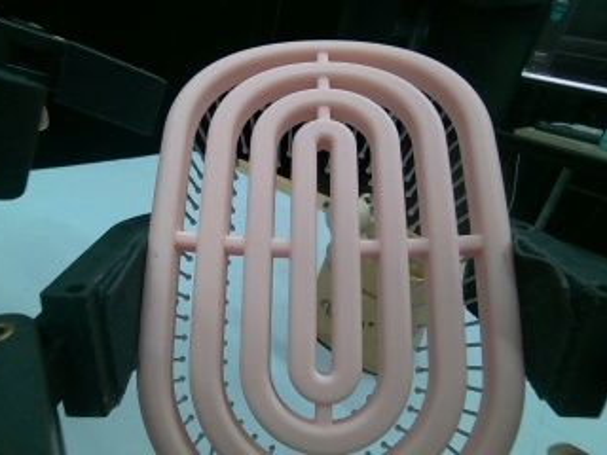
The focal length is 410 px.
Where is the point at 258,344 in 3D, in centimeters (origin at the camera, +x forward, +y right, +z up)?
(7.2, -0.8, -2.0)

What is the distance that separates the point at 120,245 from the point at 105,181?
17.16 inches

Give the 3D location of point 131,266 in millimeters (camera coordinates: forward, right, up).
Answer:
(68, -29, -7)

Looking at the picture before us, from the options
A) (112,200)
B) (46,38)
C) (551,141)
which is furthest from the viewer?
(551,141)

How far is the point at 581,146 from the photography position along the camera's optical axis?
1108 millimetres

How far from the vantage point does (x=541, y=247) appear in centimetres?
7.4

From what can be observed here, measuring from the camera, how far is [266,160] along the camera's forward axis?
8.2 centimetres

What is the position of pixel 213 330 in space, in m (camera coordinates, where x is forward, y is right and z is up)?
(0.073, -0.016, -0.018)

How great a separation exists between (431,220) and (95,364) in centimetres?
5.9

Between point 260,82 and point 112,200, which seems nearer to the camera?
point 260,82

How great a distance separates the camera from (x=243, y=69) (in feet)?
0.305

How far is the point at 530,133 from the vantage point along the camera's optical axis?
1175mm

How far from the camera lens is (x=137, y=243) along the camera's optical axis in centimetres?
7.2

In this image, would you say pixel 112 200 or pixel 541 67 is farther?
pixel 541 67

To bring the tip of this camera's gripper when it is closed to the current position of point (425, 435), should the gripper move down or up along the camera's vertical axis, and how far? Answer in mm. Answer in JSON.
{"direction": "down", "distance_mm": 28}

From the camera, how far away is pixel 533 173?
152.4 centimetres

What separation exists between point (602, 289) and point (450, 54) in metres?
1.640

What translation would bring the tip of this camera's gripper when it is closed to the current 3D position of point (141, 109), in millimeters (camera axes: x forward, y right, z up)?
(49, -68, 54)

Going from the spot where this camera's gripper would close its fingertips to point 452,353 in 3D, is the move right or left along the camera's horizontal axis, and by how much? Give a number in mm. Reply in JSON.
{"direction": "right", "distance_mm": 21}

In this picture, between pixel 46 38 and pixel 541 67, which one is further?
pixel 541 67

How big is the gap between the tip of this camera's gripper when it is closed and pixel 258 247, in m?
0.038

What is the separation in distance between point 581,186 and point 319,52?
1666mm

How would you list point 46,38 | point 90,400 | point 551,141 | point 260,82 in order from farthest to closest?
point 551,141, point 46,38, point 260,82, point 90,400

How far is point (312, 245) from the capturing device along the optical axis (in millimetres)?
76

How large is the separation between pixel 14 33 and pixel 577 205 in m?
1.707

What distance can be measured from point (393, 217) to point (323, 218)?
0.409m

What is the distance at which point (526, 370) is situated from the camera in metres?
0.073
